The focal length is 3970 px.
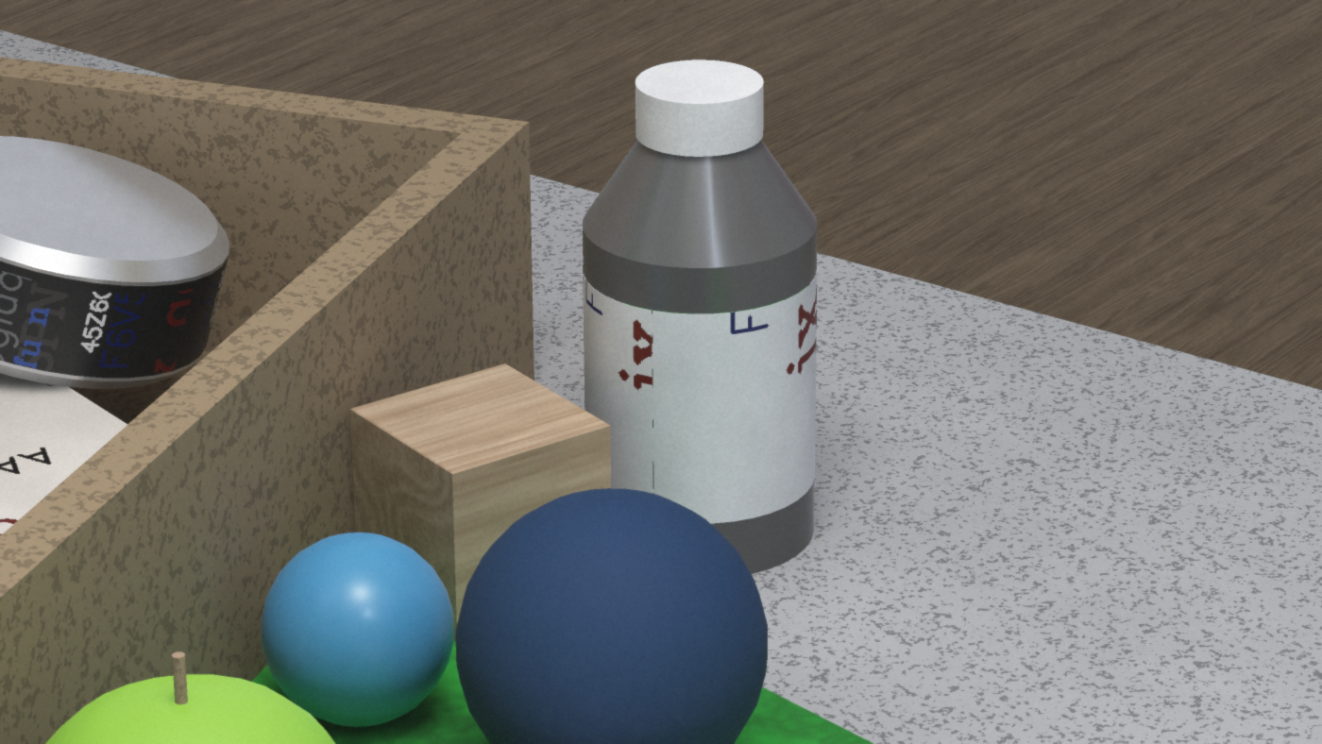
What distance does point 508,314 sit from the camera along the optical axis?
1.027 meters

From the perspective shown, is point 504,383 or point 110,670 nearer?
point 110,670

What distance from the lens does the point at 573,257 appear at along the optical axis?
1.135 m

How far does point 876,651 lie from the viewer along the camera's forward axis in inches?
36.07

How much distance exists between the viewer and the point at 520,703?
2.693 feet

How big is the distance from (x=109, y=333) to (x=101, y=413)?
21 millimetres

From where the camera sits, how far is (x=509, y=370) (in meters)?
0.952

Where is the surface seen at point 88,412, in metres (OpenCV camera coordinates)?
(-0.139, 0.010, 0.964)

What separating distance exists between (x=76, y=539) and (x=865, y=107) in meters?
3.170

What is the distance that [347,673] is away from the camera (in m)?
0.860

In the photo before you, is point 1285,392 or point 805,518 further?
point 1285,392

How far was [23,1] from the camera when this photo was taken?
13.983ft

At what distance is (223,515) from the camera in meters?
0.875

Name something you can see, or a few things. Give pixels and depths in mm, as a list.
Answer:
- bottle [706,313]: 922 mm

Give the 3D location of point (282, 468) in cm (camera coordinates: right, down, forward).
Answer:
(-8.6, 2.2, 90.3)

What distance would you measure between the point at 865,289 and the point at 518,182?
13.3 cm

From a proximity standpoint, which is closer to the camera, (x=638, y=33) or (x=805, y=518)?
(x=805, y=518)

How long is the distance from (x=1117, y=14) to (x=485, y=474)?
336.0 centimetres
